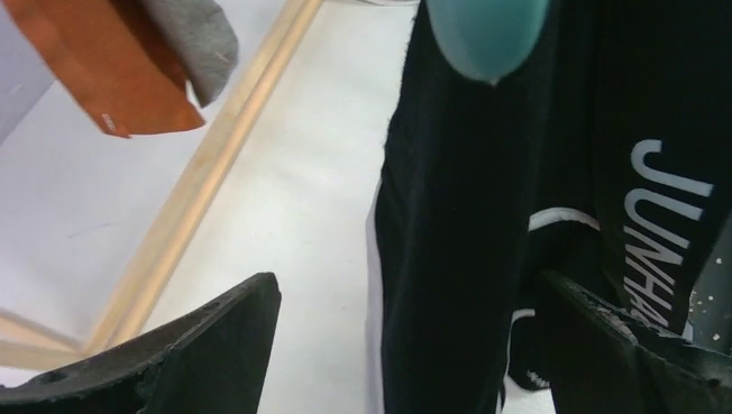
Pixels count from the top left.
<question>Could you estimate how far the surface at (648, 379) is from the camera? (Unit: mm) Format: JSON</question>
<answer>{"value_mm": 74}</answer>
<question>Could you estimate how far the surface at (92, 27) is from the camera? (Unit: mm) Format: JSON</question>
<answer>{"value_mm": 175}</answer>
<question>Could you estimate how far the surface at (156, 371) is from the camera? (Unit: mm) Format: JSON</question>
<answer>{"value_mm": 82}</answer>
